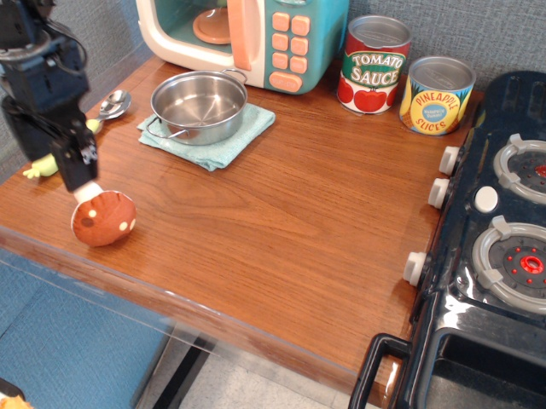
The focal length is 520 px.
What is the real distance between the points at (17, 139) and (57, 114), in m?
0.075
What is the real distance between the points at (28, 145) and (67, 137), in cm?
7.6
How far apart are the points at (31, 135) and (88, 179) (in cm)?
6.0
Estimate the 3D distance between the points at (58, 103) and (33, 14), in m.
0.062
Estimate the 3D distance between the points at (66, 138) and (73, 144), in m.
0.006
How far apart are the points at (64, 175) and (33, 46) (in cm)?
9.5
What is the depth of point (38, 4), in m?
0.324
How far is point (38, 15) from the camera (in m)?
0.326
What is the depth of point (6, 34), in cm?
32.3
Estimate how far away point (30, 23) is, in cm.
32.9
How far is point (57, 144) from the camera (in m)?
0.357
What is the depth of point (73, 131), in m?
0.346
